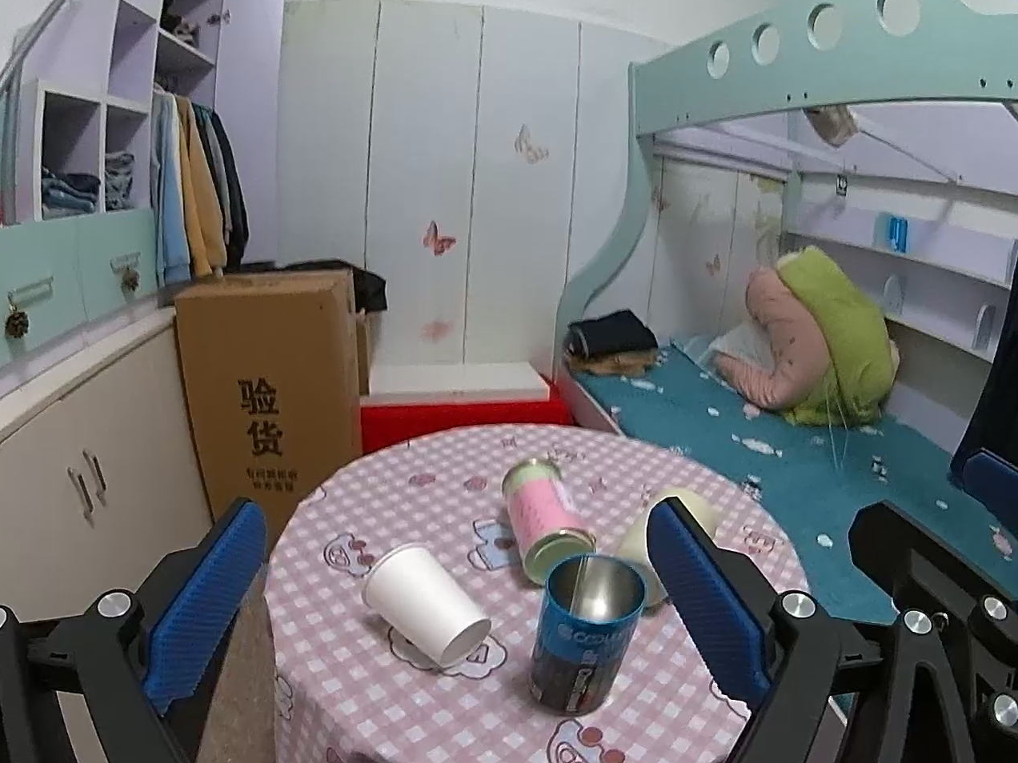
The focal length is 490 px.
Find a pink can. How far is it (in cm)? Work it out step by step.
Position in the image: (542, 519)
Edge pixels: (512, 534), (569, 501)
Size in the image = √((569 - 512)² + (534 - 501)²) = 66 px
Real size ≈ 6.0 cm
Depth = focal length · real size / size in the image = 490 · 6.0 / 66 = 44.5 cm
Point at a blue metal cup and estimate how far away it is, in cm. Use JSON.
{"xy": [582, 633], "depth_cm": 24.8}
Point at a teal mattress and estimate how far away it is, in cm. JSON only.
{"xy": [775, 441], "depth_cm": 124.0}
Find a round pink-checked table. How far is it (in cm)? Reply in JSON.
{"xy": [535, 753], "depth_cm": 24.8}
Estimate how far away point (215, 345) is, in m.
1.114
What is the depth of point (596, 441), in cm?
68.8
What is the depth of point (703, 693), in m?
0.278
